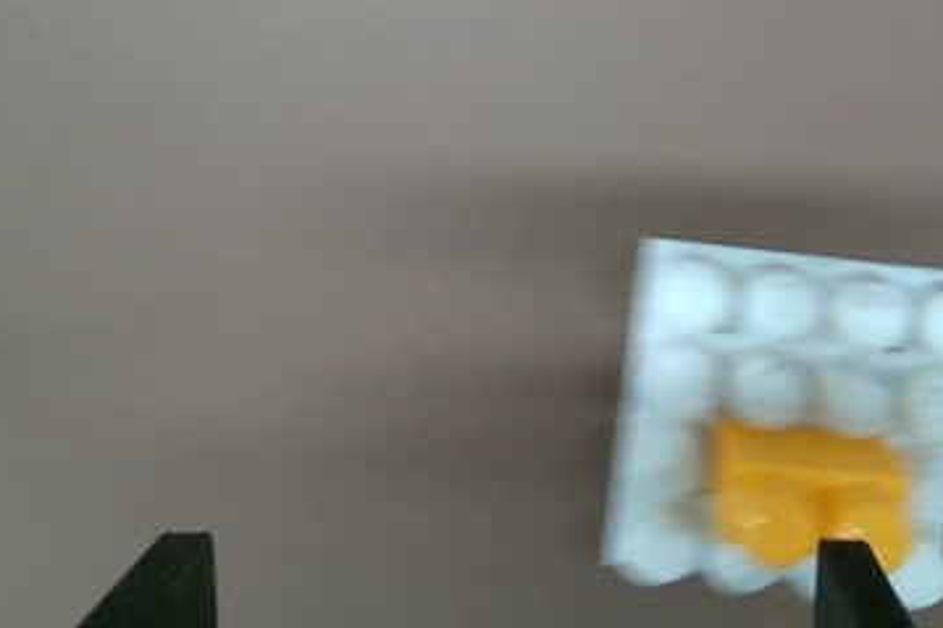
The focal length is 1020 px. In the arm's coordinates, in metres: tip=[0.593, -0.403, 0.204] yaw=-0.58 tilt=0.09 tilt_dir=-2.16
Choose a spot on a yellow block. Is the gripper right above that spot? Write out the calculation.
Yellow block: at (789, 487)
Where the gripper would land: (555, 240)
Error right in the image ≈ 0.079 m
Error up in the image ≈ -0.076 m
Image right, in the arm's axes = (cos(yaw), sin(yaw)) = (cos(-0.58), sin(-0.58)) = (0.836, -0.548)
Image up, in the arm's axes = (-sin(yaw), cos(yaw)) = (0.548, 0.836)
Move = error right · image right + error up · image up = 0.079 · (0.836, -0.548) + (-0.076) · (0.548, 0.836) = (0.024, -0.107) m
Target = tip + move = (0.593, -0.403) + (0.024, -0.107) = (0.617, -0.510) m
Distance to move = √(0.024² + (-0.107)²) = 0.110 m
Lined up (within 0.02 m)? 0.110 ≥ 0.02, so no
